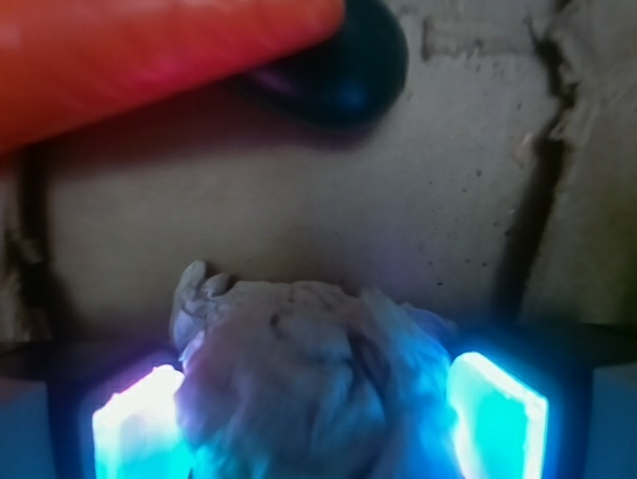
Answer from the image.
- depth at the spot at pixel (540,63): 71mm
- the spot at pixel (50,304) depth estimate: 75mm
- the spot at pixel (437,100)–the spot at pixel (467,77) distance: 8mm
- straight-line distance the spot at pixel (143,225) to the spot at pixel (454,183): 69mm
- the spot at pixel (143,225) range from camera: 74mm
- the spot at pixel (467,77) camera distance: 72mm
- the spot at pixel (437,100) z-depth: 73mm
